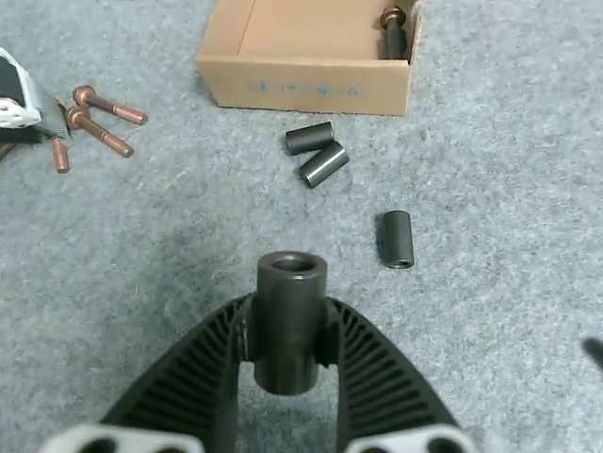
the dark sleeve at (291, 284) tip-to-tip length (centimetres) ... 4.0
required jaw opening for the dark sleeve at (291, 284) (centimetres) ... 2.2
depth to the dark sleeve at (291, 284) (centimetres) ... 11.1
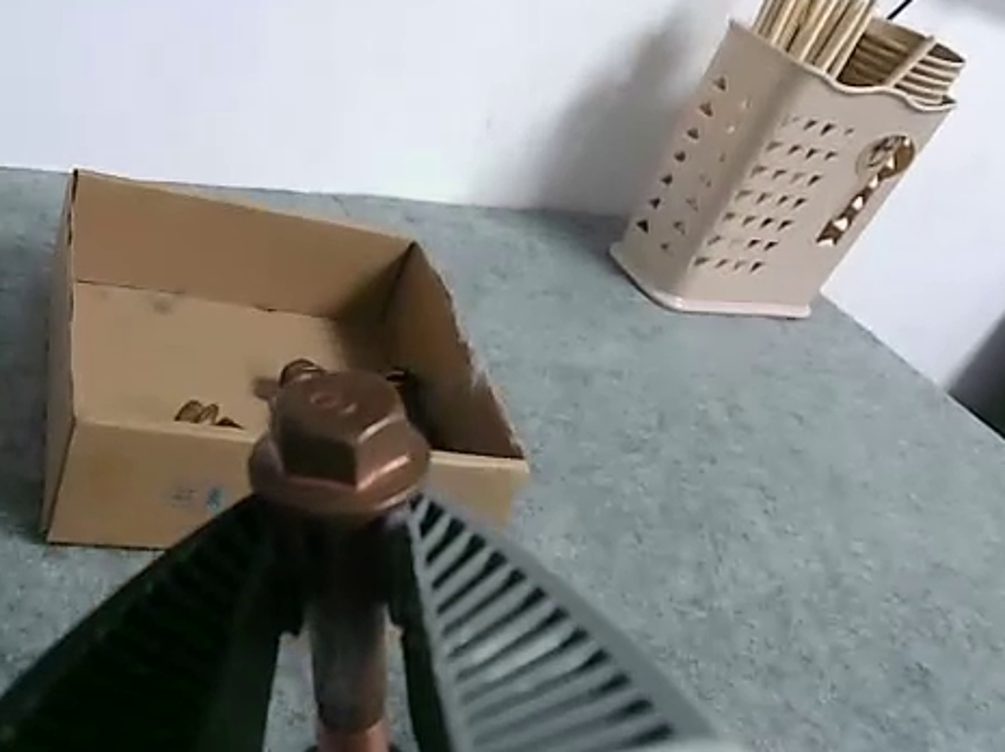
the beige perforated holder tip-to-tip length (centimetres) ... 20.2
depth to the beige perforated holder (centimetres) ... 56.6
